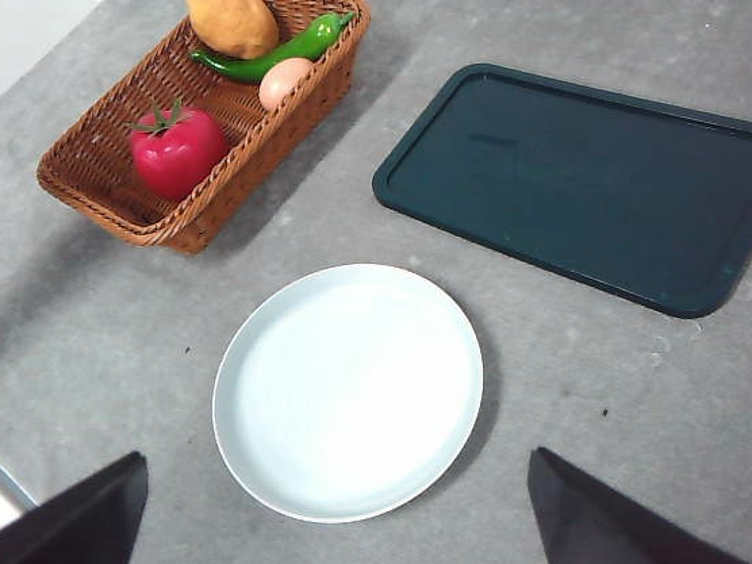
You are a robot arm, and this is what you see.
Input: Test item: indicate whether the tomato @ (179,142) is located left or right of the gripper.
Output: That's left.
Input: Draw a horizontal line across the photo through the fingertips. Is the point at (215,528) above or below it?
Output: In the photo, the point at (215,528) is below the fingertips.
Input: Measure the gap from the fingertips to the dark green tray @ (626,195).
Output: Something like 386 mm.
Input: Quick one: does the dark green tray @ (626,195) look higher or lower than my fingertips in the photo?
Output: In the photo, the dark green tray @ (626,195) appears higher than the fingertips.
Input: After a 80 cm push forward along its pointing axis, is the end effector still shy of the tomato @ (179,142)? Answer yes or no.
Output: no
